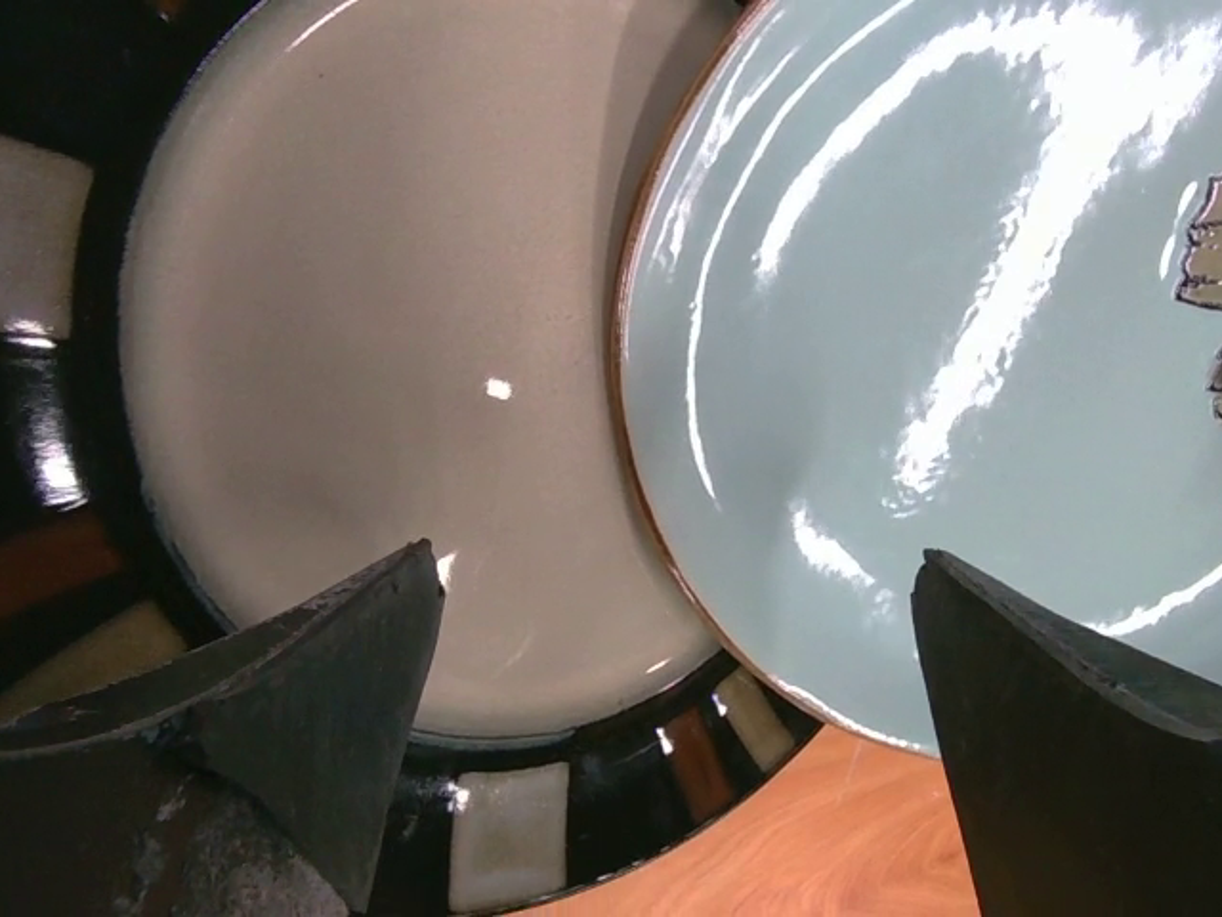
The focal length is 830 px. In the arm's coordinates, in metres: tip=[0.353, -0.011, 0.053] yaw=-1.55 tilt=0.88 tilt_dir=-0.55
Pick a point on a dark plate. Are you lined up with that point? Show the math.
Dark plate: pixel (18, 568)
Spot straight below the gripper: (584, 520)
Offset right in the picture ≈ -0.095 m
Offset up in the picture ≈ 0.009 m, after correcting for the viewing angle (in raw pixels, the point is below the landing spot)
Picture right, in the arm's axes = (cos(yaw), sin(yaw)) = (cos(-1.55), sin(-1.55)) = (0.021, -1.000)
Picture up, in the arm's axes = (-sin(yaw), cos(yaw)) = (1.000, 0.021)
Move = offset right × picture right + offset up × picture up = -0.095 × (0.021, -1.000) + 0.009 × (1.000, 0.021) = (0.007, 0.095) m
New position = tip + move = (0.353, -0.011) + (0.007, 0.095) = (0.360, 0.084) m
Distance to move = √(0.007² + 0.095²) = 0.095 m
Lined up (within 0.02 m)? 0.095 ≥ 0.02, so no
